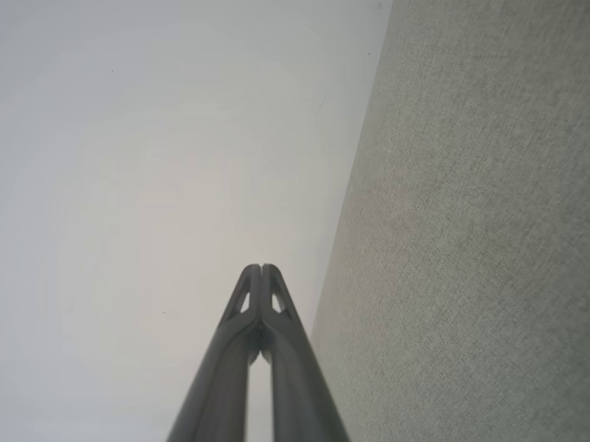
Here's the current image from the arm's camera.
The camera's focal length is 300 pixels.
> I wonder if the spot at column 163, row 214 is further away from the camera than the spot at column 525, row 261. True or false?
true
> Range to the spot at column 399, row 219?
25.9 cm
> Judge whether the spot at column 581, row 214 lies more than 25 cm away from the camera. True or false?
false
> Need depth of the spot at column 441, row 163 from the camera.
21.4 cm
